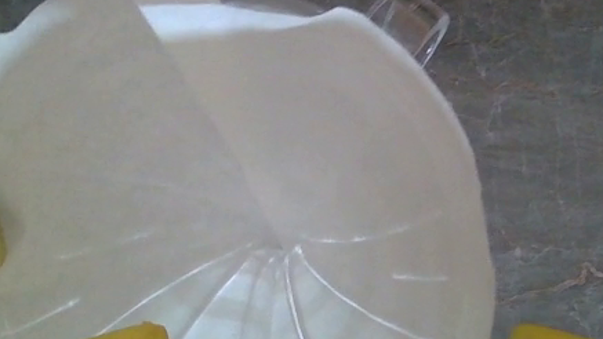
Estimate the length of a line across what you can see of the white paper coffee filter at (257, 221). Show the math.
True size ≈ 9.5 cm
Edges: (0, 219), (485, 224)
Apparent size = √((485 - 0)² + (224 - 219)²) = 485 px
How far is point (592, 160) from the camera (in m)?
0.268
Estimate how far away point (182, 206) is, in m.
0.136
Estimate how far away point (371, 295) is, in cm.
12.2
